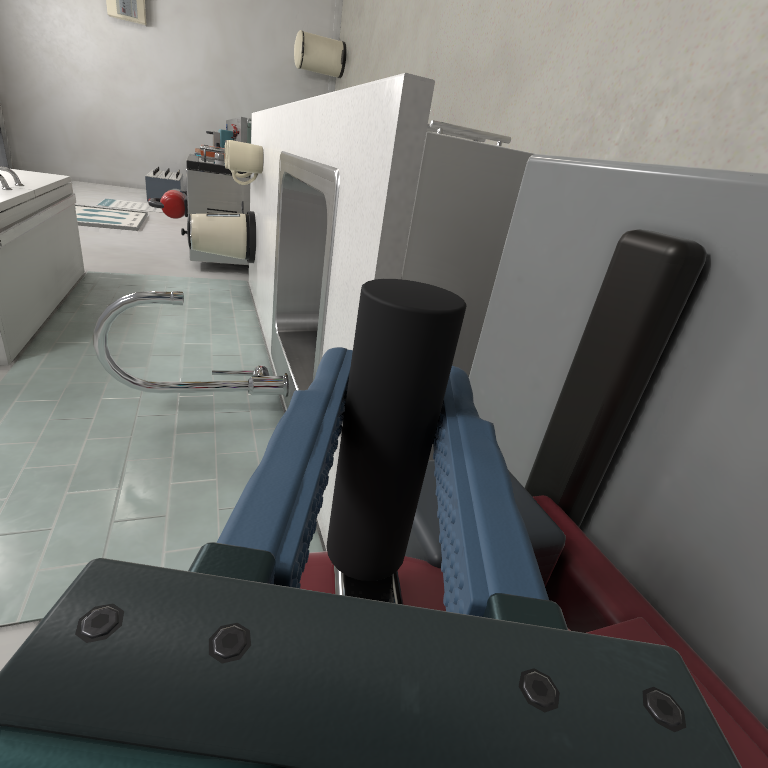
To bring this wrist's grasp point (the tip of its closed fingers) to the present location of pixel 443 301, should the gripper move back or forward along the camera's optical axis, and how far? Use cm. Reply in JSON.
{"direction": "back", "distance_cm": 4.6}

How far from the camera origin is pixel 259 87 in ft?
12.176

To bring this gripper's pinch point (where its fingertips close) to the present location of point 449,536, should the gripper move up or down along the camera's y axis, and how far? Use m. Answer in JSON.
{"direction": "down", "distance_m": 0.036}

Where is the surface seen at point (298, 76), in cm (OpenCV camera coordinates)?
(-72.1, -259.2, 376.4)

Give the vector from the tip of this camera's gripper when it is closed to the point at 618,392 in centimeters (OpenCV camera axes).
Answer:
(12.1, 0.7, 6.9)

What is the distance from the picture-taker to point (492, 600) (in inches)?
2.93

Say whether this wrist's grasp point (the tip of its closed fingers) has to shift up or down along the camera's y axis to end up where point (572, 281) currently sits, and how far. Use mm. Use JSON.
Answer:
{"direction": "up", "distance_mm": 65}

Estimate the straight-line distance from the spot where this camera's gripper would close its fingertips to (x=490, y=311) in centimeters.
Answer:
23.6

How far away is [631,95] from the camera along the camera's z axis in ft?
3.939

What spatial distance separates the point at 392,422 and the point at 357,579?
0.215 feet

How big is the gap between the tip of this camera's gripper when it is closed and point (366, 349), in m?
0.047

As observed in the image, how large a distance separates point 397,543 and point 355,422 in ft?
0.160

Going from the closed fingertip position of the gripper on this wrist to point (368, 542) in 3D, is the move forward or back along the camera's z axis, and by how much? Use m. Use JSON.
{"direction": "back", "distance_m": 0.020}

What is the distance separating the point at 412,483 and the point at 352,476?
0.75 inches

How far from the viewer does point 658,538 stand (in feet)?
0.790

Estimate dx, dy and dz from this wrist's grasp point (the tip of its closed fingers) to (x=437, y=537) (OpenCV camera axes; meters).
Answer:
(0.022, 0.076, 0.047)

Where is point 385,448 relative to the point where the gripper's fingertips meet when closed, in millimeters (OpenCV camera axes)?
(-3, 21, -37)

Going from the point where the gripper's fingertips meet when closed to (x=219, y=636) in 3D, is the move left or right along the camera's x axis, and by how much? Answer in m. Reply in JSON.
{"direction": "left", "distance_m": 0.023}

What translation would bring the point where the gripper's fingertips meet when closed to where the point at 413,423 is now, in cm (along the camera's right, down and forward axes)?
(0.5, 1.4, -4.0)

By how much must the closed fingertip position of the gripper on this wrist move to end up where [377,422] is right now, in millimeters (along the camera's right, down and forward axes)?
(-6, 14, -40)
